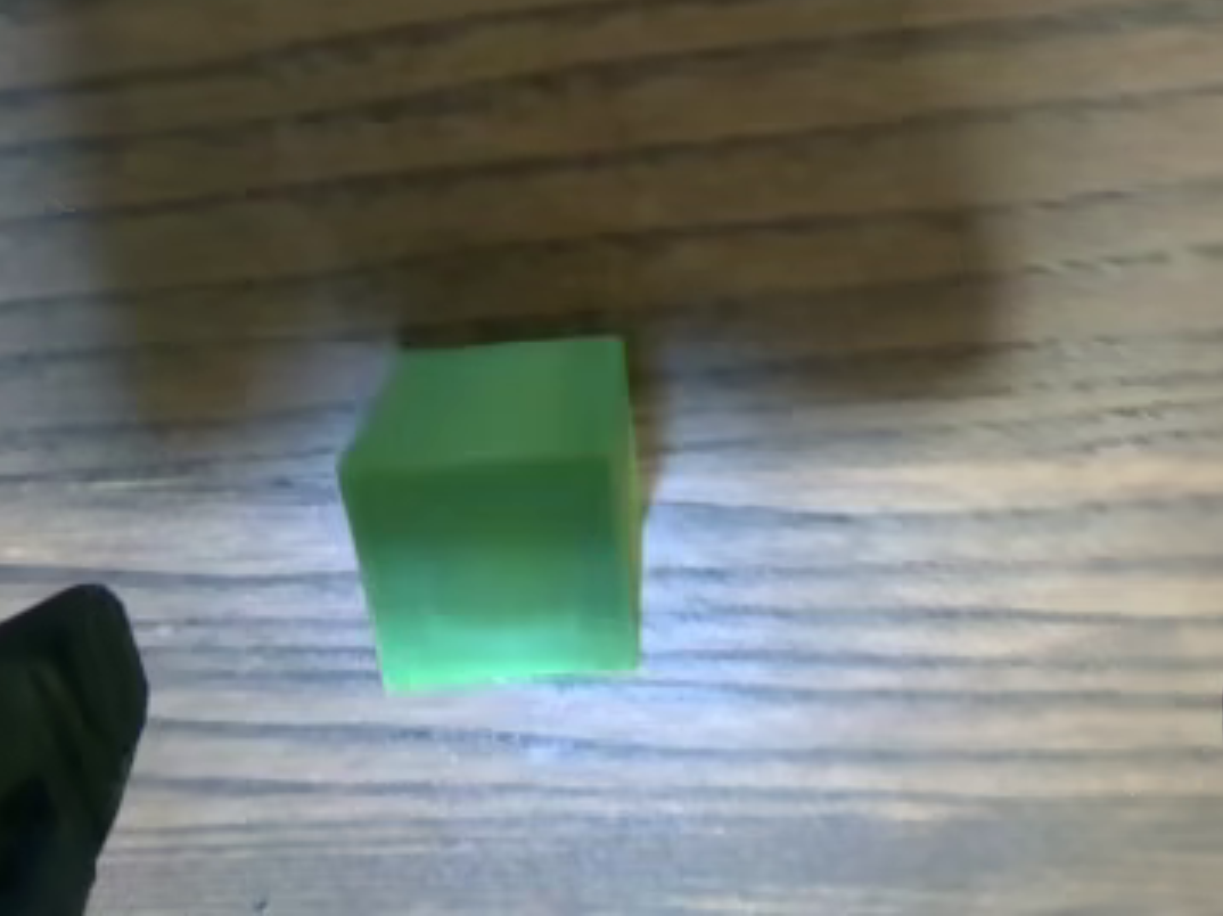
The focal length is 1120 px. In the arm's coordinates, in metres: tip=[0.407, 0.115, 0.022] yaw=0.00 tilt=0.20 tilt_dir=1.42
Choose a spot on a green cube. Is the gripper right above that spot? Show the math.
Green cube: pixel (497, 507)
Spot straight below the gripper: (675, 467)
Gap right in the image ≈ -0.017 m
Gap up in the image ≈ 0.010 m (measured in the arm's xy plane; from this camera angle, the point appears below the landing spot)
Image right, in the arm's axes = (cos(yaw), sin(yaw)) = (cos(0.00), sin(0.00)) = (1.000, 0.000)
Image up, in the arm's axes = (-sin(yaw), cos(yaw)) = (0.000, 1.000)
Move = gap right × image right + gap up × image up = -0.017 × (1.000, 0.000) + 0.010 × (0.000, 1.000) = (-0.017, 0.010) m
Goal = tip + move = (0.407, 0.115) + (-0.017, 0.010) = (0.390, 0.125) m
Distance to move = √((-0.017)² + 0.010²) = 0.01972 m
Lined up (within 0.02 m)? 0.01972 < 0.02, so yes
